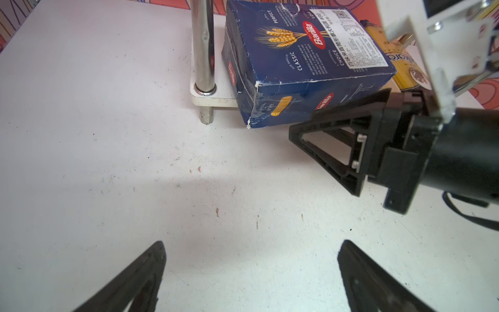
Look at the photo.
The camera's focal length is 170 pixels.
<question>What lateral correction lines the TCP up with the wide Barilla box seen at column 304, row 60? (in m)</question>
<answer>0.060 metres right.</answer>
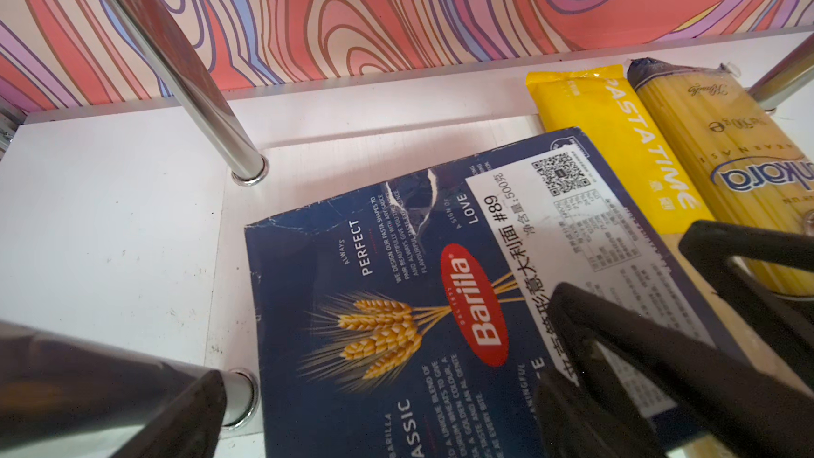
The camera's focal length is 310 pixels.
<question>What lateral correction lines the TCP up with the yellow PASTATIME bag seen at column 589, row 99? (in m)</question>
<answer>0.172 metres right.</answer>
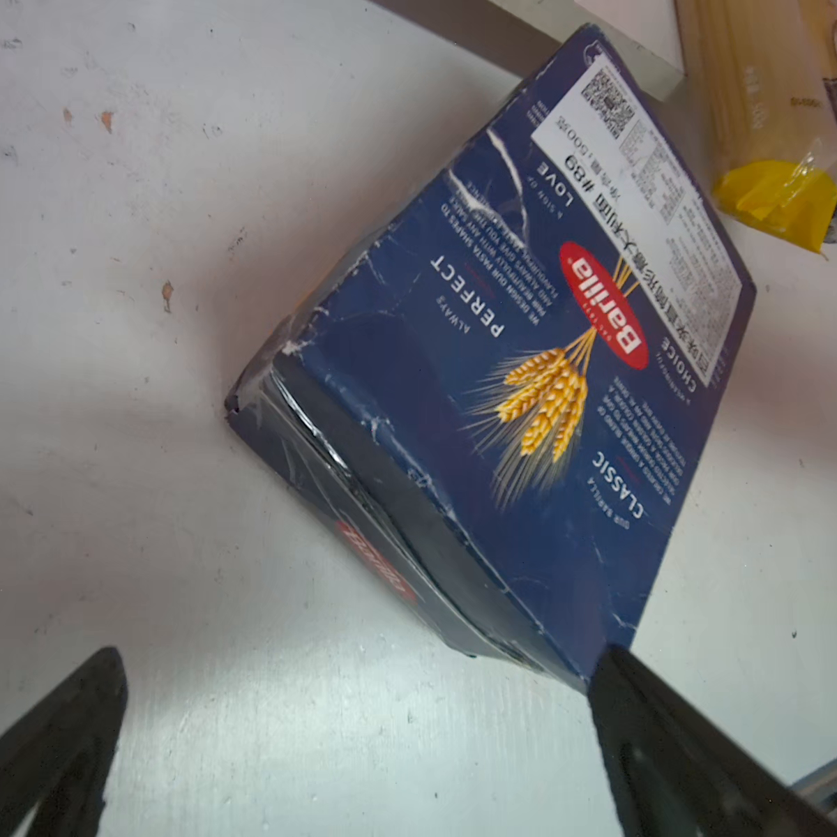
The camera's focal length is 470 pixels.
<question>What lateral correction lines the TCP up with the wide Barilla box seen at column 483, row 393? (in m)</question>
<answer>0.037 metres right.</answer>
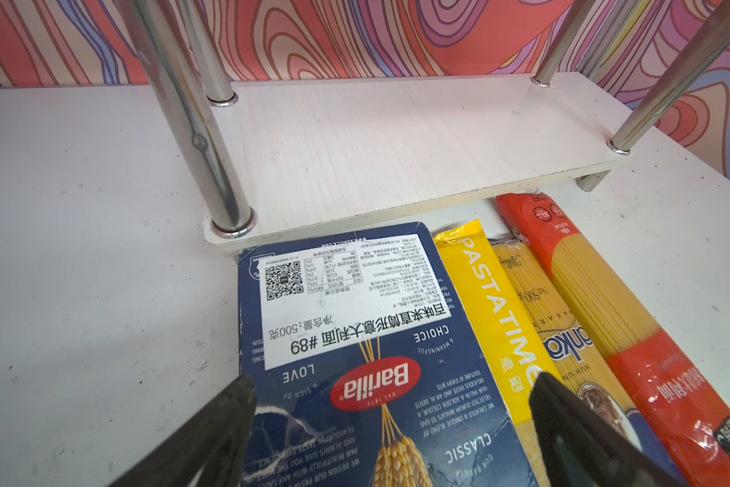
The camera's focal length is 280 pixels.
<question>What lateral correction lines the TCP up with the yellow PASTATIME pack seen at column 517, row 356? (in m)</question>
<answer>0.096 metres right.</answer>
